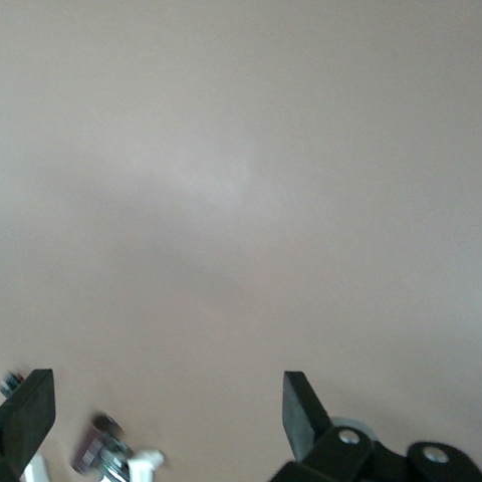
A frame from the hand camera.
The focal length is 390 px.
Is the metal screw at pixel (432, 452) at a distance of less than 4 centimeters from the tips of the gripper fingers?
No.
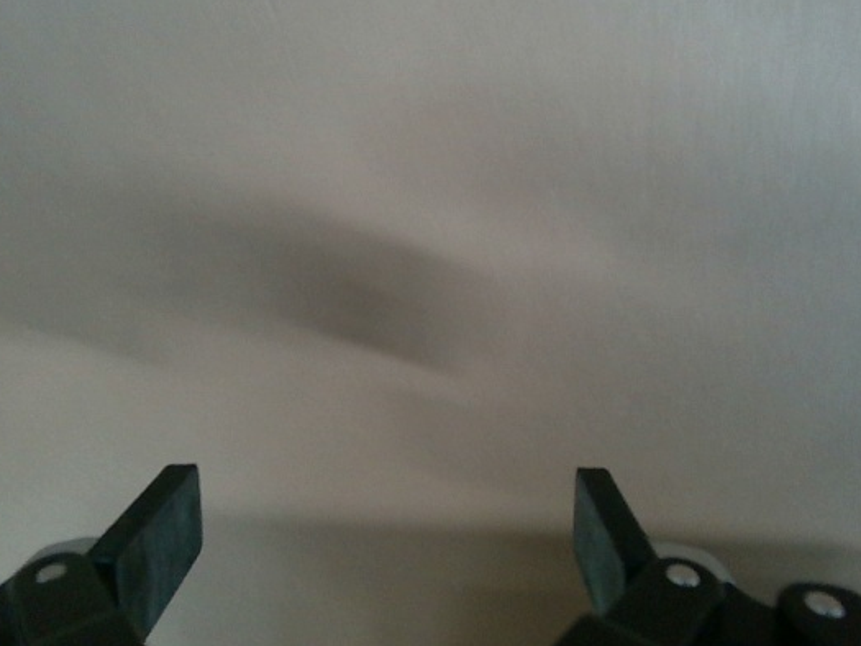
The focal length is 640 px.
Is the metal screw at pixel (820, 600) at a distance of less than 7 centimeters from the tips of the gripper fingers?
No.
